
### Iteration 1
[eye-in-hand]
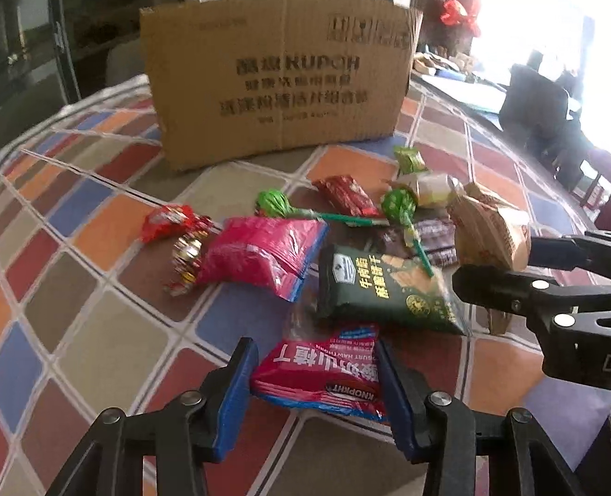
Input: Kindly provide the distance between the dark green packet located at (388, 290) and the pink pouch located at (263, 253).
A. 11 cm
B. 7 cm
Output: B

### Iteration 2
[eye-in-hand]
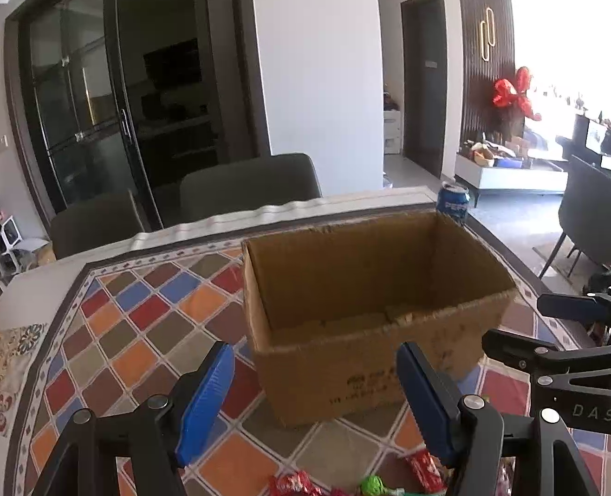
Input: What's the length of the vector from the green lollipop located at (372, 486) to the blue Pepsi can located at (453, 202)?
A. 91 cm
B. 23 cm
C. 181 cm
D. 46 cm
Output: D
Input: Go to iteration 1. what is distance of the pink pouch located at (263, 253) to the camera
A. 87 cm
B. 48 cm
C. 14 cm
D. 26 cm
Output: C
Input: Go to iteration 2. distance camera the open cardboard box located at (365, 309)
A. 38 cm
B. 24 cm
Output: A
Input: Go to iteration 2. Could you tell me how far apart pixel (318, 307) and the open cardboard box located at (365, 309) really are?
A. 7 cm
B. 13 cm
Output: A
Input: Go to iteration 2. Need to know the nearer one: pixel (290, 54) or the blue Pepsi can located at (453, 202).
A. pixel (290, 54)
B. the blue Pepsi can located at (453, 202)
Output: B
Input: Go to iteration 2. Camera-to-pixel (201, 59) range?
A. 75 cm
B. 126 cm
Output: B
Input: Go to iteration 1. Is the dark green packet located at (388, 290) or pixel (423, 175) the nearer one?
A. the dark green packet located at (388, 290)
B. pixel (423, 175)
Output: A
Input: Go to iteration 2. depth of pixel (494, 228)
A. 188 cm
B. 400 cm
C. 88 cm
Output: A
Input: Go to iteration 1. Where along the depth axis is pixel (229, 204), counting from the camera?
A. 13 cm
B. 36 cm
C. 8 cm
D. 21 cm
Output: D
